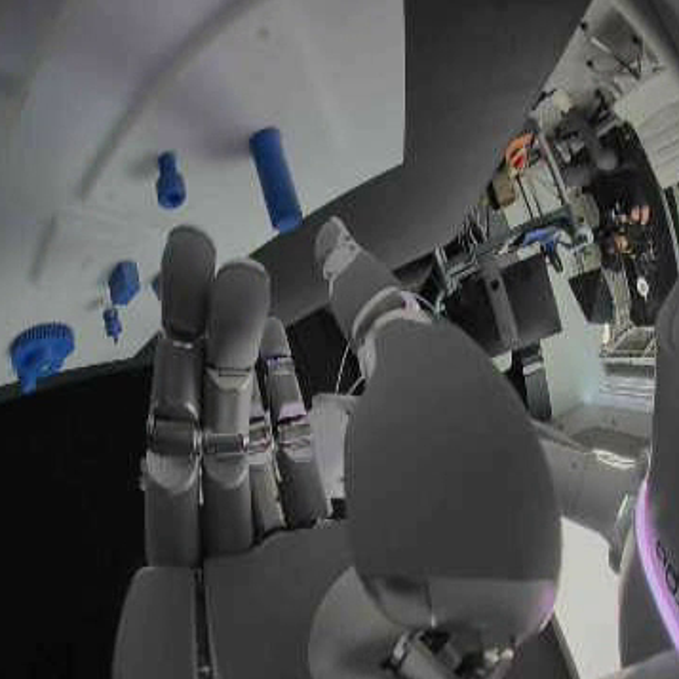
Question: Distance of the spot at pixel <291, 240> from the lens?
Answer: 255 millimeters

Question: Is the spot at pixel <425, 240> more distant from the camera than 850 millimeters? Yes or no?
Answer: No

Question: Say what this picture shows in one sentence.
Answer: A grey robotic hand is held near a light-coloured table with a handful of blue parts on it, with a cluttered workspace behind.

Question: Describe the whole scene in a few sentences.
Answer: A grey robotic hand reaches up beside a pale tabletop that holds several blue parts, including a toothed gear and a cylinder. On the right, the background shows a cluttered room with equipment, dark panels and cables. The view is tilted, so the table and room appear at an angle.

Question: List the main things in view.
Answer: Robotic hand, pale tabletop, blue gear, blue cylinder, smaller blue parts, background equipment

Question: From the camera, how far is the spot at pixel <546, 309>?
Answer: 871 millimeters

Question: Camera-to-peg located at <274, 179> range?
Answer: 108 millimeters

